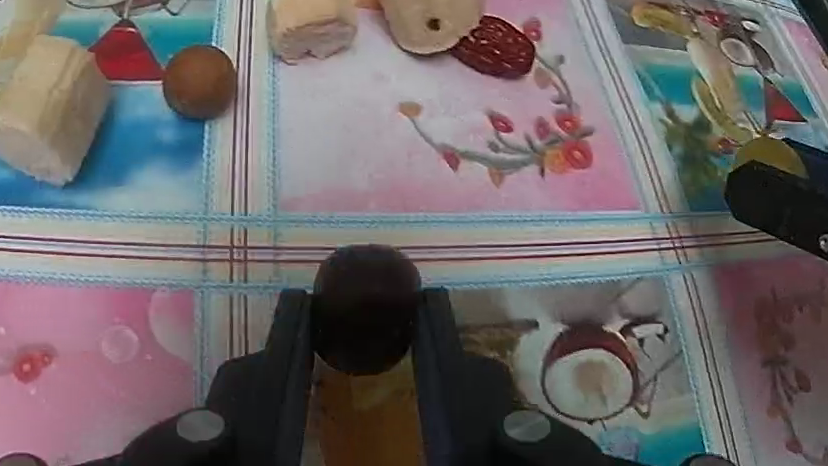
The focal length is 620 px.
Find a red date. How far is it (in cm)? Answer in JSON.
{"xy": [495, 51], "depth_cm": 20.5}
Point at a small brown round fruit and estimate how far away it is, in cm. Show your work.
Pixel: (200, 81)
Edge pixels: (199, 44), (199, 121)
Apparent size = 121 - 44 = 77 px
Actual size: about 2.2 cm
Distance from the camera = focal length * actual size / apparent size = 620 * 2.2 / 77 = 17.7 cm
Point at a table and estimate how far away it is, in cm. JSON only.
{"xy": [470, 161], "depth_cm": 19.4}
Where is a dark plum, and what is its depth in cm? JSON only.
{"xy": [367, 306], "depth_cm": 10.9}
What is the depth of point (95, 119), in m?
0.162
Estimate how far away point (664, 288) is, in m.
0.180
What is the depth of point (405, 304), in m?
0.112
